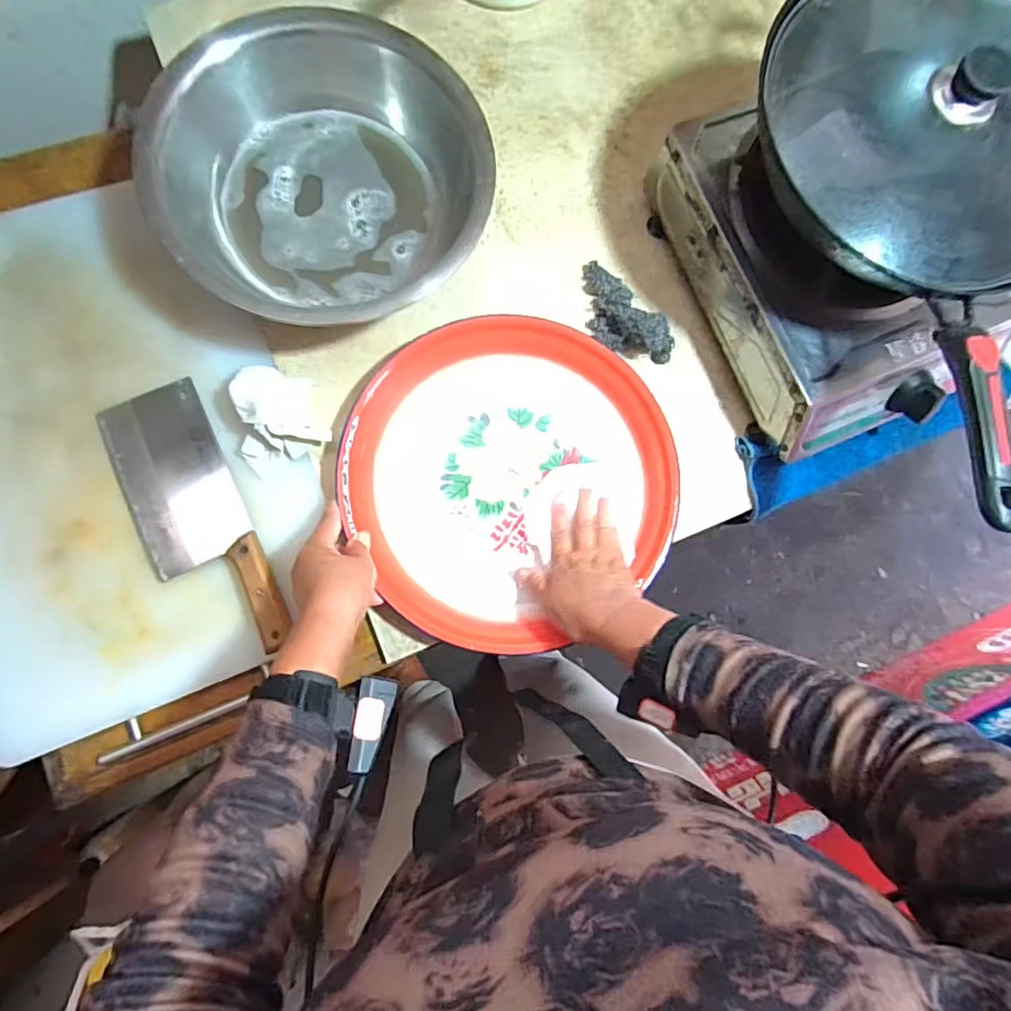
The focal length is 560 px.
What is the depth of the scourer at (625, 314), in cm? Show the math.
Opposite edges: (581, 278), (671, 353)
Physical span ≈ 13.2 cm
Span in pixels = sqrt((671 - 581)^2 + (353 - 278)^2) = 117 px
Depth = focal length * physical span / span in pixels = 560 * 13.2 / 117 = 63.2 cm
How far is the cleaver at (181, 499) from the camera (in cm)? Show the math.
Opposite edges: (158, 387), (268, 655)
Physical span ≈ 28.6 cm
Span in pixels = sqrt((268 - 158)^2 + (655 - 387)^2) = 290 px
Depth = focal length * physical span / span in pixels = 560 * 28.6 / 290 = 55.2 cm
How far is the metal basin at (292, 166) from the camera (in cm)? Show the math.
Opposite edges: (132, 173), (497, 173)
Physical span ≈ 37.3 cm
Span in pixels = 497 - 132 = 365 px
Depth = focal length * physical span / span in pixels = 560 * 37.3 / 365 = 57.2 cm
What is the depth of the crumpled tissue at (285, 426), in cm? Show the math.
Opposite edges: (257, 365), (291, 460)
Physical span ≈ 10.2 cm
Span in pixels = sqrt((291 - 257)^2 + (460 - 365)^2) = 101 px
Depth = focal length * physical span / span in pixels = 560 * 10.2 / 101 = 56.6 cm
